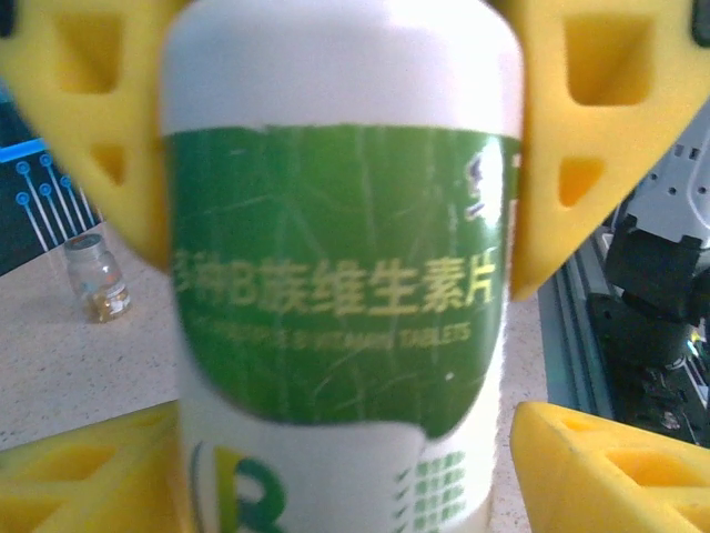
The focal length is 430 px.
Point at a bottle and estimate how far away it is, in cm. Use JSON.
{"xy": [341, 133], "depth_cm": 4.1}
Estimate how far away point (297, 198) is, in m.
0.042
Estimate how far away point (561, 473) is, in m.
0.072
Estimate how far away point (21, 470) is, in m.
0.063
